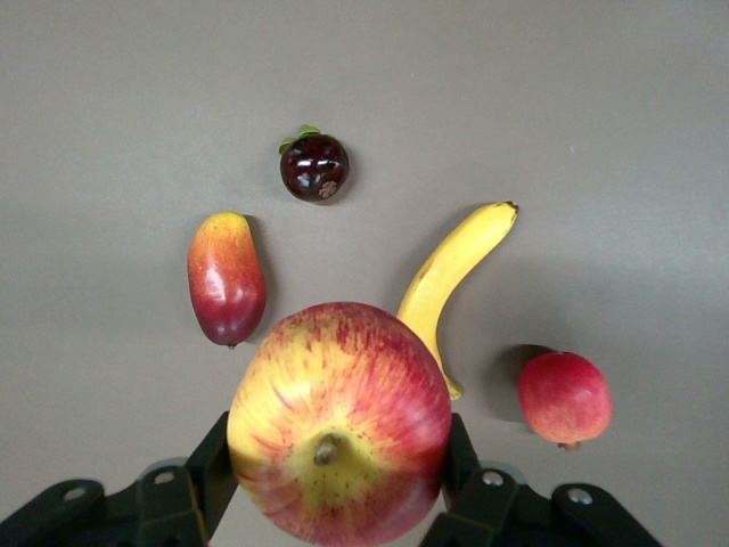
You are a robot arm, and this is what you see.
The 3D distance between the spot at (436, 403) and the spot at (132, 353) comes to 415 mm.
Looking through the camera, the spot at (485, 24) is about 398 mm away.
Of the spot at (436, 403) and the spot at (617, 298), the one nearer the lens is the spot at (436, 403).
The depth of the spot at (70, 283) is 446 mm.
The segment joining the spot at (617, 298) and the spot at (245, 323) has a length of 348 mm.
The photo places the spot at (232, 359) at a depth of 446 mm.
